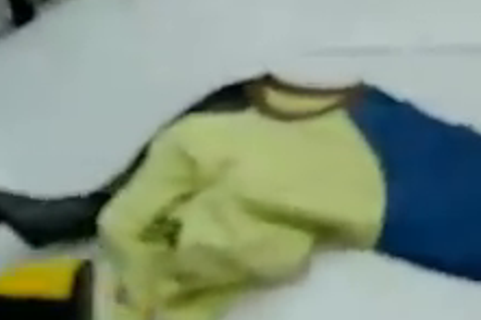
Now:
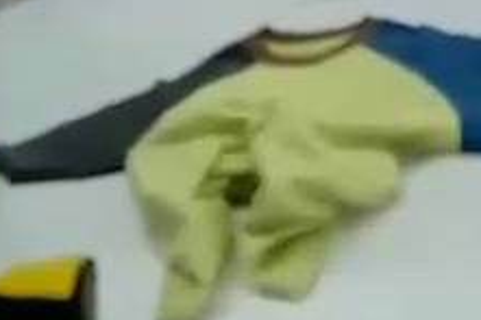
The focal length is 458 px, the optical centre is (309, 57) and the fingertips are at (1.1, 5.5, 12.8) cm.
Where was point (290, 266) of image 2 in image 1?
[191, 314]
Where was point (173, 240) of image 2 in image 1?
[121, 268]
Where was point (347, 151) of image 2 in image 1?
[268, 224]
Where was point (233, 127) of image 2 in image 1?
[191, 177]
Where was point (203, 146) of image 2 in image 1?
[161, 190]
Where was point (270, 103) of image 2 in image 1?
[226, 162]
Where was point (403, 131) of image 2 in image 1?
[323, 218]
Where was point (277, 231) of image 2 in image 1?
[184, 282]
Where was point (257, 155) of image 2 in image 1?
[186, 212]
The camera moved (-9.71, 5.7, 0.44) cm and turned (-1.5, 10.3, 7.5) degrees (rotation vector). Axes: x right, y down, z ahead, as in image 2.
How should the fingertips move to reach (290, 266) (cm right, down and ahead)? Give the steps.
Match in image 1: (191, 314)
Lens distortion: too large to triangulate
Estimated depth ≈ 26.5 cm
Right of the camera ≈ -1.2 cm
Down from the camera ≈ 13.1 cm
Offset = (right, down, depth) - fingertips = (-1.2, 13.1, 26.5) - (1.1, 5.5, 12.8) = (-2.3, 7.6, 13.7) cm
Between the fingers? no
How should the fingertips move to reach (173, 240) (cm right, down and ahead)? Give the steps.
Match in image 1: (121, 268)
Lens distortion: too large to triangulate
Estimated depth ≈ 28.6 cm
Right of the camera ≈ -9.4 cm
Down from the camera ≈ 12.5 cm
Offset = (right, down, depth) - fingertips = (-9.4, 12.5, 28.6) - (1.1, 5.5, 12.8) = (-10.5, 7.0, 15.8) cm
Between the fingers? no
